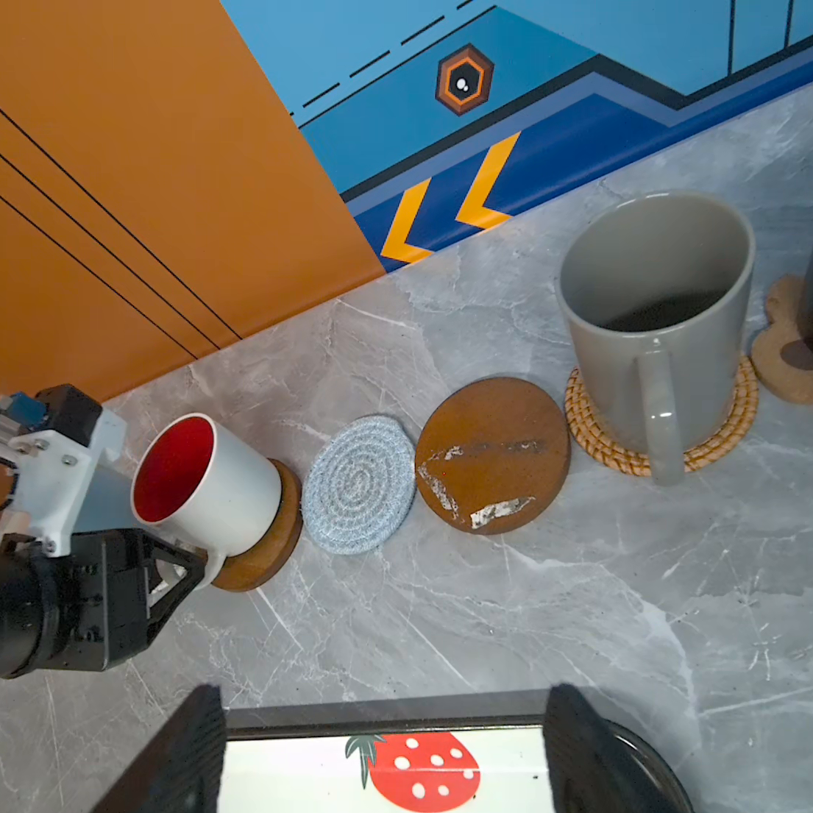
Operator: Grasp planning: width of the brown wooden disc seen at (x=493, y=446)?
Robot: About 11 cm.
Operator: Which has the larger distance to the camera, the grey woven coaster seen at (x=360, y=488) or the rattan coaster seen at (x=586, y=430)?
Robot: The grey woven coaster.
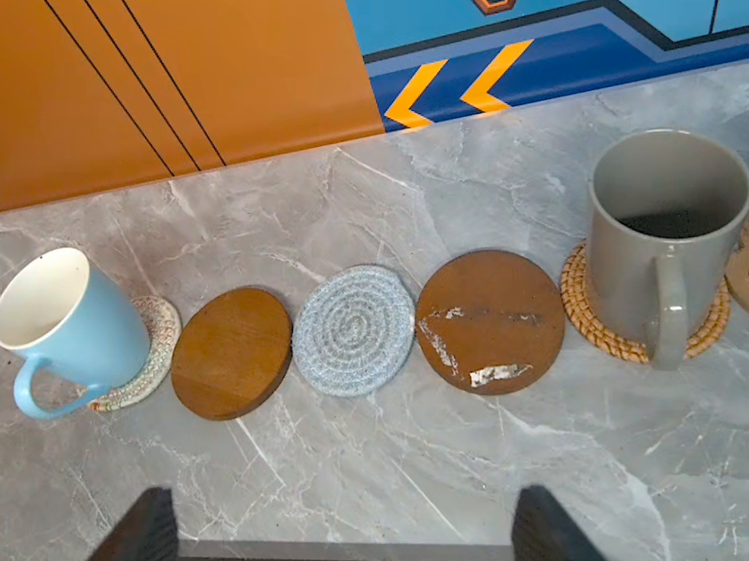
Operator: Grasp planning: width of the scuffed wooden disc seen at (x=490, y=324)?
Robot: About 11 cm.
Operator: Which has the larger distance to the camera, the grey mug seen at (x=671, y=187) or the scuffed wooden disc seen at (x=490, y=324)?
Robot: The scuffed wooden disc.
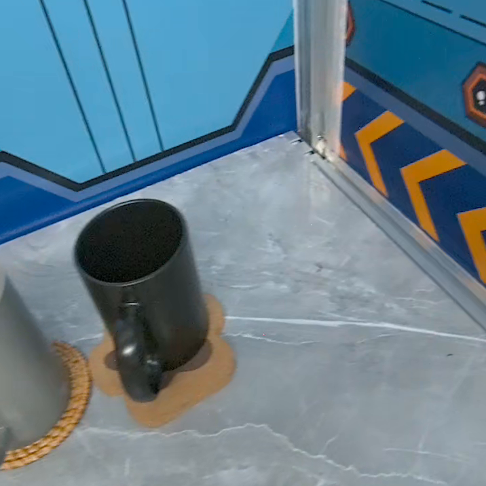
Operator: Grasp planning: width of the black cup seen at (x=132, y=289)?
Robot: About 7 cm.
Operator: Which has the larger distance to the camera, the black cup seen at (x=132, y=289) or the rattan coaster seen at (x=24, y=455)?
Robot: The rattan coaster.
